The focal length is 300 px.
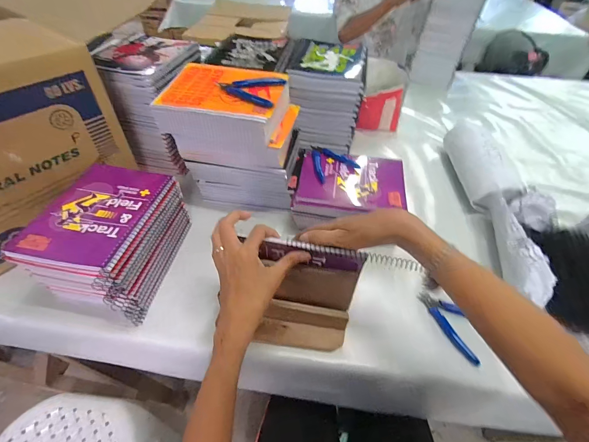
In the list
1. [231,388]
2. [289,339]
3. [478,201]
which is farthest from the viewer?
[478,201]

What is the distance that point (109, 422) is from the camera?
22.63 inches

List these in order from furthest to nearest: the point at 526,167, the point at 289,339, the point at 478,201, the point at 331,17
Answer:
the point at 331,17 → the point at 526,167 → the point at 478,201 → the point at 289,339

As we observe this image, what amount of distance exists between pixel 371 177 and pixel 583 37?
1.921m

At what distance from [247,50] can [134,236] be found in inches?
18.07

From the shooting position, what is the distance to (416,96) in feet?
3.628

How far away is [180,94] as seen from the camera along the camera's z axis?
1.656ft

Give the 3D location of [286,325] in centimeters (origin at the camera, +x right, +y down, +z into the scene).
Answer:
(-1.2, 15.8, 45.3)

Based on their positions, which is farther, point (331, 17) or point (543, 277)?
point (331, 17)

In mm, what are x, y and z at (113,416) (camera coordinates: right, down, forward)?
(-353, 380, 582)

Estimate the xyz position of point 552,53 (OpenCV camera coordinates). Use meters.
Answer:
(1.427, -0.926, 1.656)

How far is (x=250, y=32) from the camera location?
1.305m

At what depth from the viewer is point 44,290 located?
47.0 centimetres

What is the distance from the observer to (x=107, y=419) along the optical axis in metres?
0.578

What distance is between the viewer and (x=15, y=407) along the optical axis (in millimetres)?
1043

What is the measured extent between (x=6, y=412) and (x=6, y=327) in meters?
0.869

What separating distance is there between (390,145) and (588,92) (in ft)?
2.690

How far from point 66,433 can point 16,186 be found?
0.462 meters

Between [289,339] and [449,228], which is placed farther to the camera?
[449,228]

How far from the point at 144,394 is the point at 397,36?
5.287 ft

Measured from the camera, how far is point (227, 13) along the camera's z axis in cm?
131.7

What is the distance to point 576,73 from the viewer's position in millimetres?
1613

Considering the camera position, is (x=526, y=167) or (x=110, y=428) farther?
(x=526, y=167)
